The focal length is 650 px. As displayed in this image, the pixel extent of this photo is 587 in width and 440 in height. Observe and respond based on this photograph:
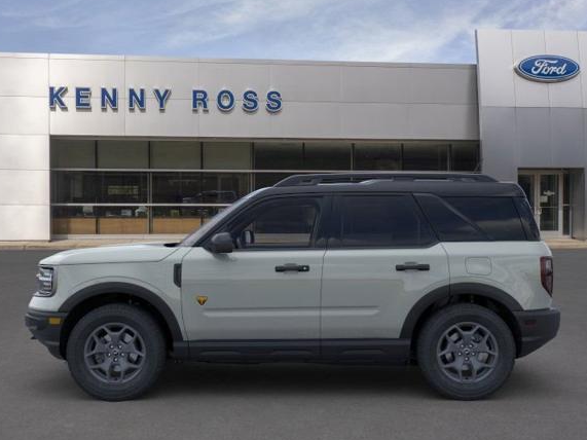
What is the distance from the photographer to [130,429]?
459 cm

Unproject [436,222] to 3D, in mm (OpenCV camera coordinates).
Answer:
(1192, 21, 5445)

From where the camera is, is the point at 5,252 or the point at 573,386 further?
the point at 5,252

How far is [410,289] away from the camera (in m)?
5.24

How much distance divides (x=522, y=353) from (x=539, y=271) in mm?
687

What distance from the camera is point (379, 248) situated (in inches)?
211

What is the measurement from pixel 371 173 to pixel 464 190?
2.70 ft

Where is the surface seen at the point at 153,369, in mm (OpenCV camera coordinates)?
(-1115, 1193, 5217)

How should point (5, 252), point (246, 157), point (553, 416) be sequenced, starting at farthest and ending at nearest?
1. point (246, 157)
2. point (5, 252)
3. point (553, 416)

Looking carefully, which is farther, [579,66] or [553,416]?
[579,66]

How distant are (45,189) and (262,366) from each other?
19.2 meters

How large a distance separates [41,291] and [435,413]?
332cm

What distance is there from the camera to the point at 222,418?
15.8 feet

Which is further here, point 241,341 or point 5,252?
point 5,252

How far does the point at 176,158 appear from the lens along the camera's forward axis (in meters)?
24.8

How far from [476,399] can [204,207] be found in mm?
20118

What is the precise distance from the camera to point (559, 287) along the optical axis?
12271mm

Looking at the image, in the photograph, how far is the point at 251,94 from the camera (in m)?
23.5

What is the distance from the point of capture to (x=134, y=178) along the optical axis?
2466cm

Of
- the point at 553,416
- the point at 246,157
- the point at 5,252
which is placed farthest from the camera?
the point at 246,157

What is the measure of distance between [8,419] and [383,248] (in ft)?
10.3

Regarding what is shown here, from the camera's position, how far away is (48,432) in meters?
4.55

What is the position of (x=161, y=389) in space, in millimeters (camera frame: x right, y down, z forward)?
(-1131, 1453, 5619)
